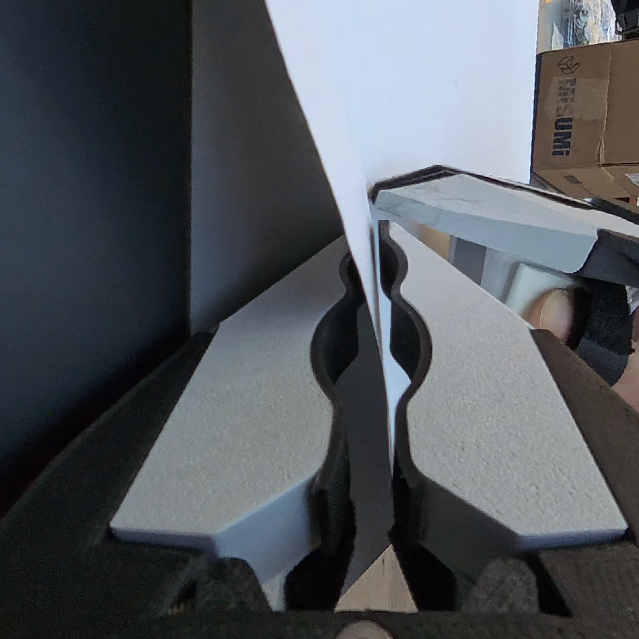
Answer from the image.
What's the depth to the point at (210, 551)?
6.8 centimeters
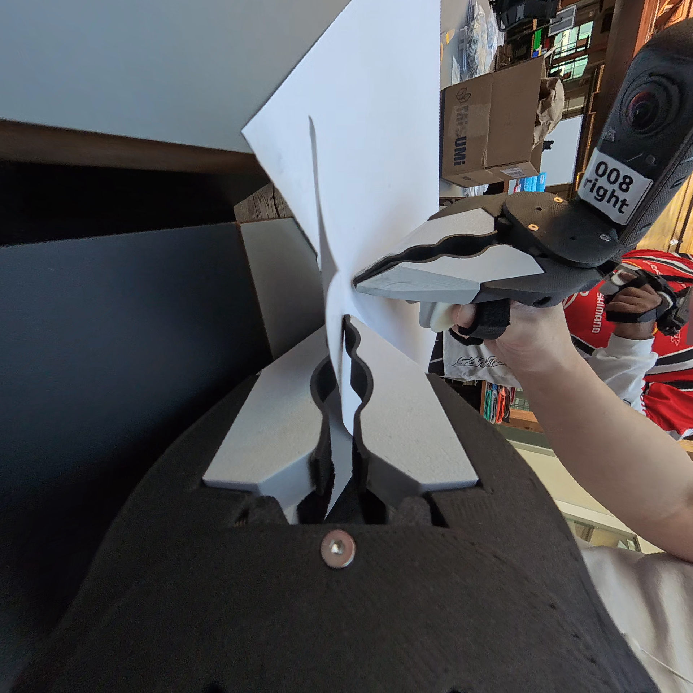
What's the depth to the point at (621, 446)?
27.1 centimeters
